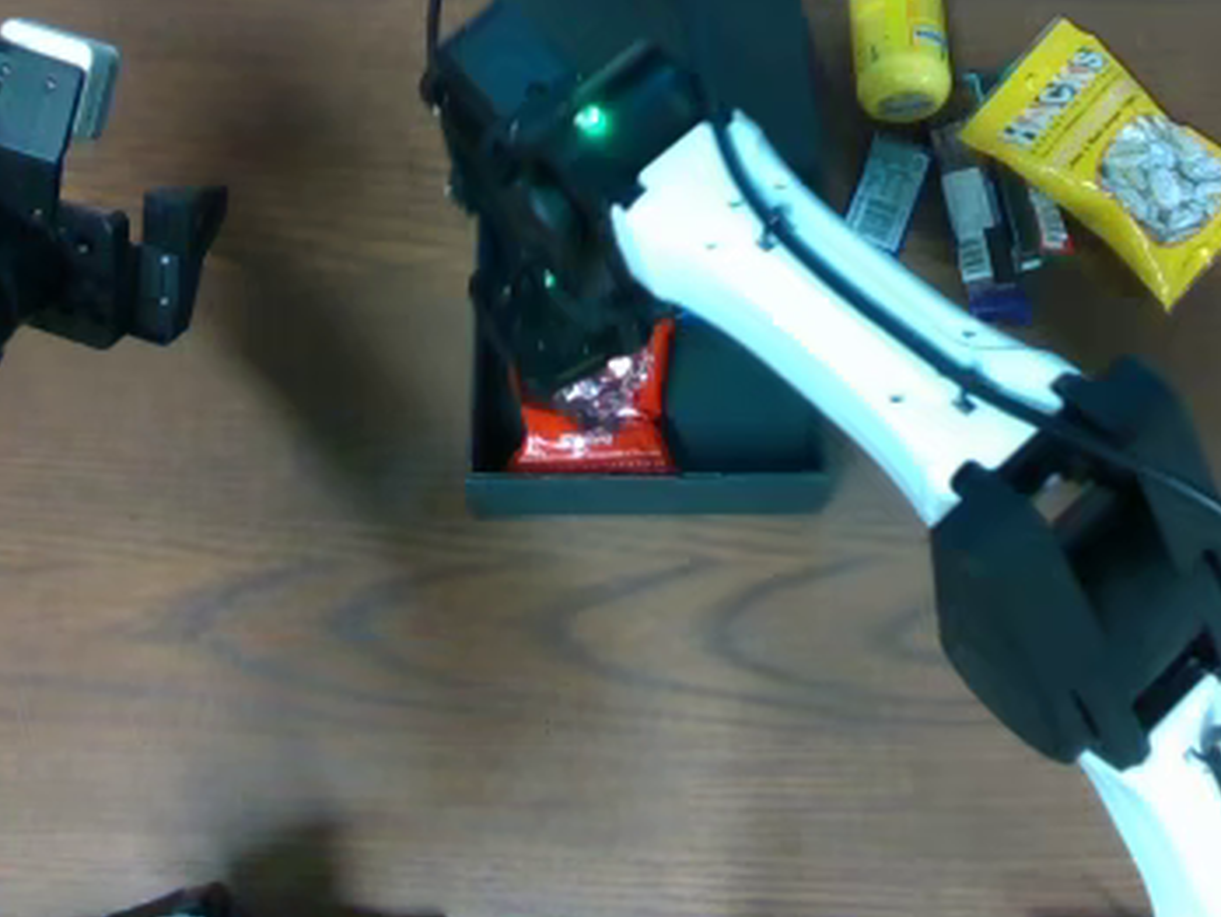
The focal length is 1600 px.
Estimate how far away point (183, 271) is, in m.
0.688
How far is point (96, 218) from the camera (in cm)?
65.5
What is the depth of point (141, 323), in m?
0.703
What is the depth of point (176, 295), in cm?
69.0
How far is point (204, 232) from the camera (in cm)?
73.7
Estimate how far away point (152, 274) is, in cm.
68.8
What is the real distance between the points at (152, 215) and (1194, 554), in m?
0.443
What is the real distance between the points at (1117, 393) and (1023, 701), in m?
0.110
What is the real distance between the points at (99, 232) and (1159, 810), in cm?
47.2
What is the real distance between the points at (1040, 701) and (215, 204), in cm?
43.5
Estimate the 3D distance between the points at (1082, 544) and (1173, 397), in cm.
7.1
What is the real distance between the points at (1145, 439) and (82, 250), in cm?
43.5
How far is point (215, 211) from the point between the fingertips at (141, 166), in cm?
4.9
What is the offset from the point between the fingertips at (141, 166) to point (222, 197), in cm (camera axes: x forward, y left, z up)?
-1.7, -4.3, -1.7
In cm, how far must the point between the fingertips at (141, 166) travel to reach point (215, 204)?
5.4
